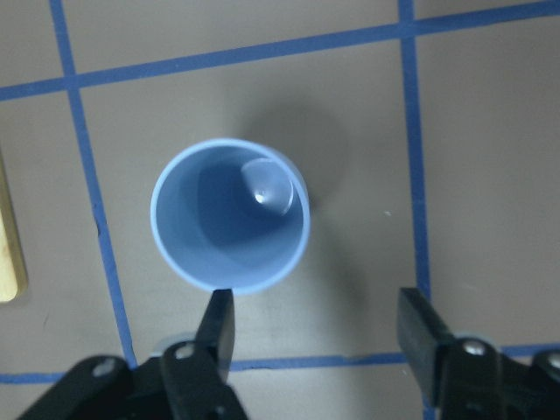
Operator: If you measured from the camera, how much farther would pixel (8, 143) be than pixel (414, 48)? Give it in millimeters. Roughly is fine. Write numbers in words.
Robot: forty-five millimetres
Operator: If you measured from the camera, how much farther would pixel (304, 371) be than pixel (170, 198)? Give it in millimeters. Roughly is fine. Write numbers in words.
Robot: one hundred eleven millimetres
Operator: Find the distance between pixel (414, 48) and pixel (343, 248). Give it in millimeters. Roughly is fine. Write numbers in words.
Robot: one hundred forty-five millimetres
Operator: Quick check: how far is pixel (170, 198) from pixel (304, 371)? Give it in millimeters. Roughly is fine. Write numbers in words.
Robot: one hundred ninety millimetres
